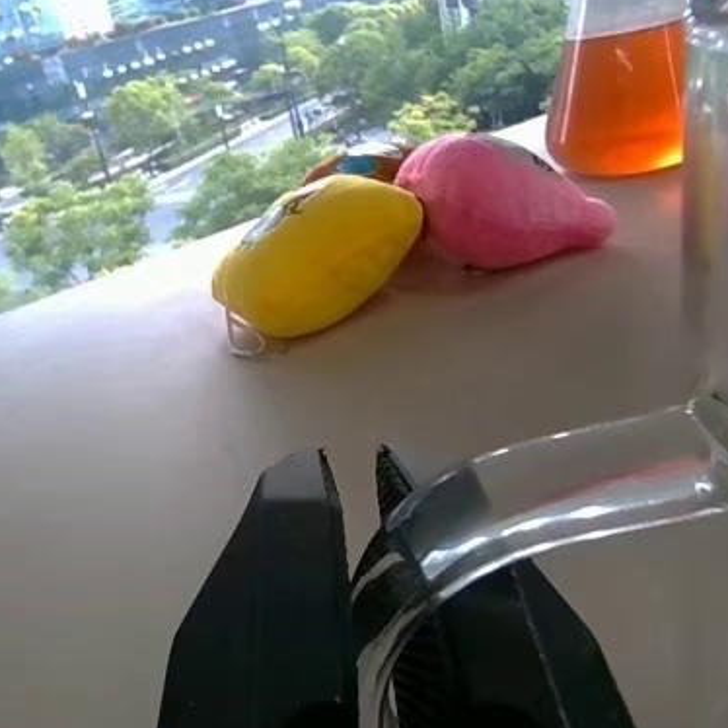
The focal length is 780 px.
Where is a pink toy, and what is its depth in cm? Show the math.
Position in the image: (499, 201)
Endpoints: (414, 150), (563, 254)
Apparent size = √((563 - 414)² + (254 - 150)²) = 182 px
True size ≈ 8.4 cm
Depth = focal length · true size / apparent size = 780 · 8.4 / 182 = 36.0 cm
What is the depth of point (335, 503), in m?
0.080
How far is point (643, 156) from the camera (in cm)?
41.2
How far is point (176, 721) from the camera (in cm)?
6.1
